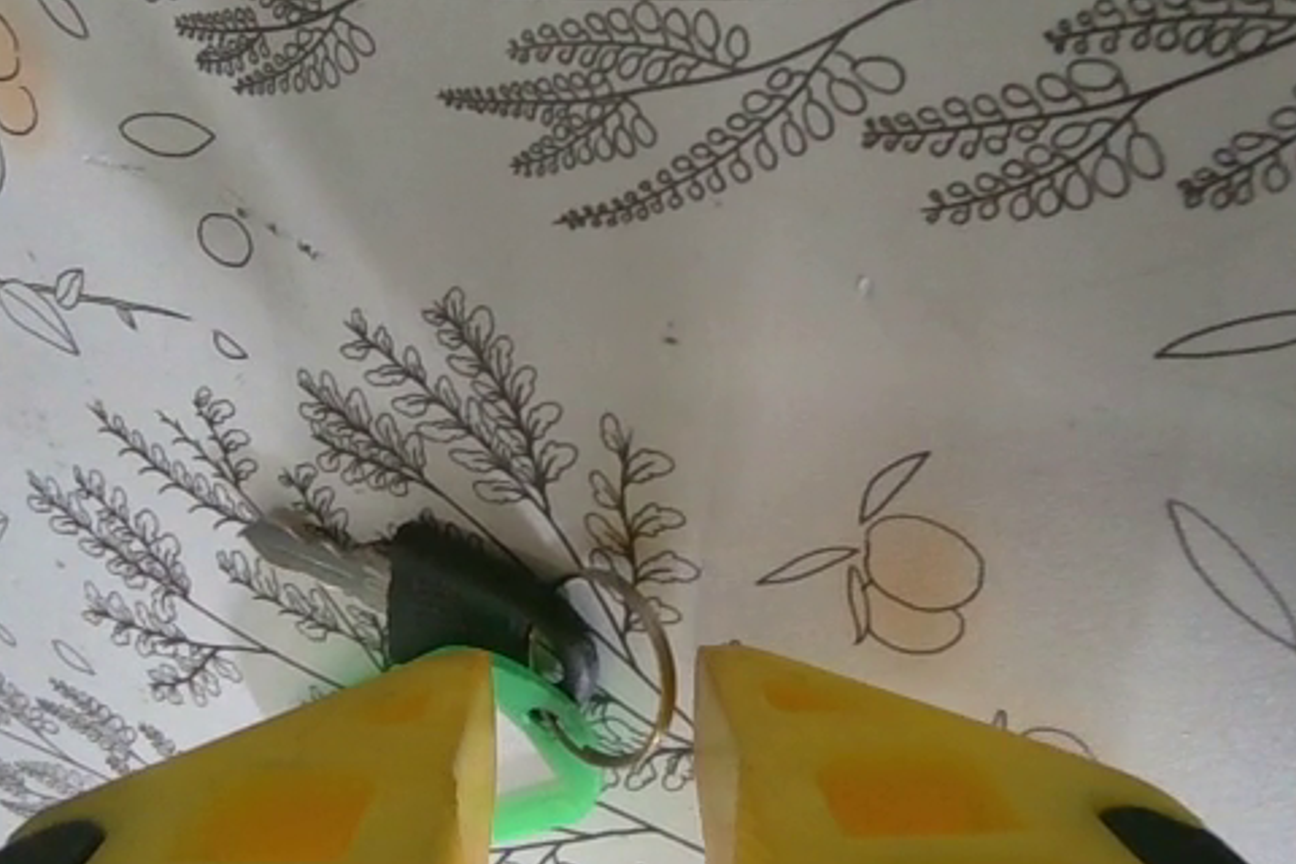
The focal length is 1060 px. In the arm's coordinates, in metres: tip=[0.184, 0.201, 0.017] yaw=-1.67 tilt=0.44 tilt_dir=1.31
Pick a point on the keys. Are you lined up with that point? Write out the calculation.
Keys: at (481, 608)
Where the gripper would land: (628, 649)
Gap right in the picture ≈ -0.014 m
Gap up in the picture ≈ 0.003 m
Picture right, in the arm's axes = (cos(yaw), sin(yaw)) = (cos(-1.67), sin(-1.67)) = (-0.099, -0.995)
Picture up, in the arm's axes = (-sin(yaw), cos(yaw)) = (0.995, -0.099)
Move = gap right × picture right + gap up × picture up = -0.014 × (-0.099, -0.995) + 0.003 × (0.995, -0.099) = (0.004, 0.014) m
New position = tip + move = (0.184, 0.201) + (0.004, 0.014) = (0.188, 0.215) m
Length of the move = √(0.004² + 0.014²) = 0.015 m
Lined up (within 0.02 m)? 0.015 < 0.02, so yes
